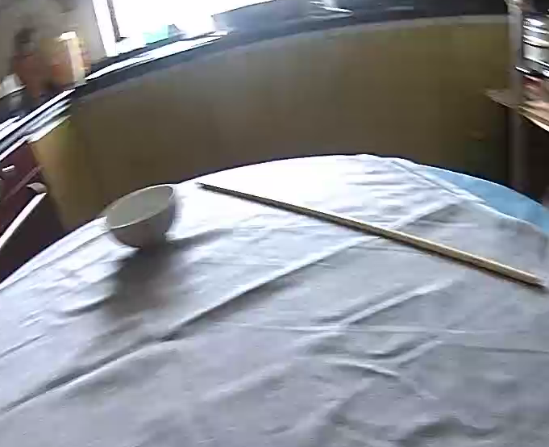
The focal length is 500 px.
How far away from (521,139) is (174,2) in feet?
5.365

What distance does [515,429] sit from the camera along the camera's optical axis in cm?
28.1

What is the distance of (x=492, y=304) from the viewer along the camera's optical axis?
40.2 centimetres

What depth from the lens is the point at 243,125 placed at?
64.05 inches

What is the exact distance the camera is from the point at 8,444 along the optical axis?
39.2cm

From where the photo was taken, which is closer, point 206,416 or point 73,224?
point 206,416

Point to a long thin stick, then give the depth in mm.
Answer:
(376, 231), 550 mm

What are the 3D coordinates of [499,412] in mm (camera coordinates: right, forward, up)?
(155, 298, -128)

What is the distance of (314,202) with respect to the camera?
657 millimetres

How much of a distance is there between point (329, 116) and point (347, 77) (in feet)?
0.480

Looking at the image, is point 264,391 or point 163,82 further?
point 163,82

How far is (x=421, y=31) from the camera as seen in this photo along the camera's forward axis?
59.46 inches

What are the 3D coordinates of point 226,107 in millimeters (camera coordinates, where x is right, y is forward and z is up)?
(-164, 1606, 384)

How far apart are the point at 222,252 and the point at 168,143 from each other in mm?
1131

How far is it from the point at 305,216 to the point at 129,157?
118.0 cm

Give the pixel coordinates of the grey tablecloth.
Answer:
(295,407)

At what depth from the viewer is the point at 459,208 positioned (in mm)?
562

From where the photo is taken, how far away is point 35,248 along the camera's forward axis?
1.123 m

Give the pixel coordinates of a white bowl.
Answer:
(143,213)

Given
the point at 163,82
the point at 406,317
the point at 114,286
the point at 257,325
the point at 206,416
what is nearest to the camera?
the point at 206,416
